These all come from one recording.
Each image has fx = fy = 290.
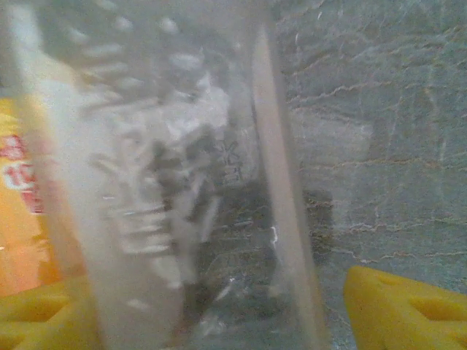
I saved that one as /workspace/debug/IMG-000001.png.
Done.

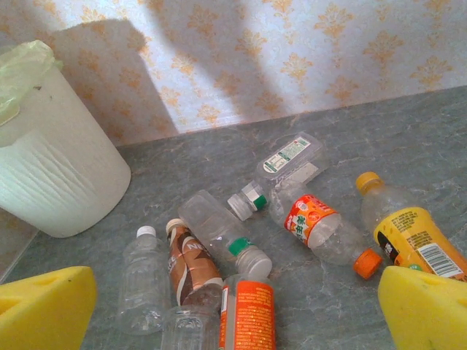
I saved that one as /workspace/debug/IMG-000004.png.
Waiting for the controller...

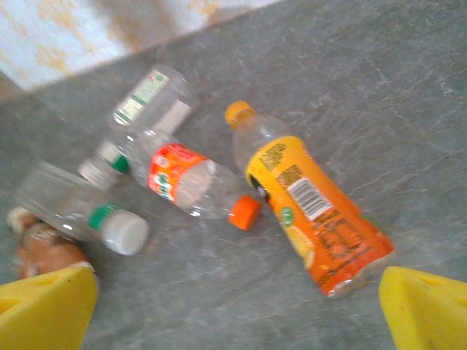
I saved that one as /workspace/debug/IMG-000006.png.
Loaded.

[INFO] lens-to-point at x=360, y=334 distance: 21.9 centimetres
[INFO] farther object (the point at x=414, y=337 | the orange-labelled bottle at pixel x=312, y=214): the orange-labelled bottle at pixel x=312, y=214
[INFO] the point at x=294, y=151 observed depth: 24.1 centimetres
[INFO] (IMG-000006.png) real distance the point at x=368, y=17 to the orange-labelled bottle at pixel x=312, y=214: 30.4 centimetres
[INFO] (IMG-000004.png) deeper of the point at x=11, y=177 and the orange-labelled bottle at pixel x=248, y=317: the point at x=11, y=177
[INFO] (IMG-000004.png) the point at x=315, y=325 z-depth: 30.9 centimetres
